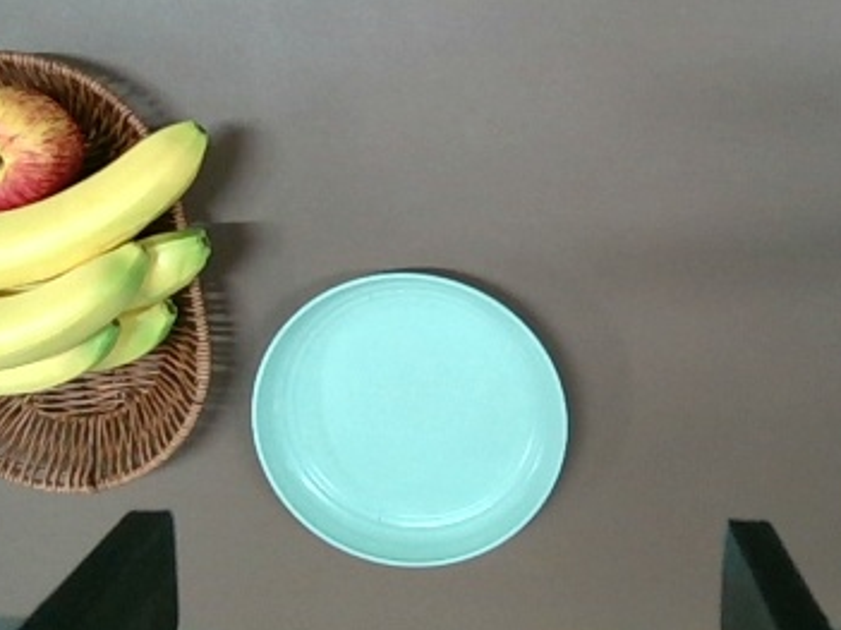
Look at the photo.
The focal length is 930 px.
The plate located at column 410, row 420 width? 20.0 centimeters.
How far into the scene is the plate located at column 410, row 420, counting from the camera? 60.2 centimeters.
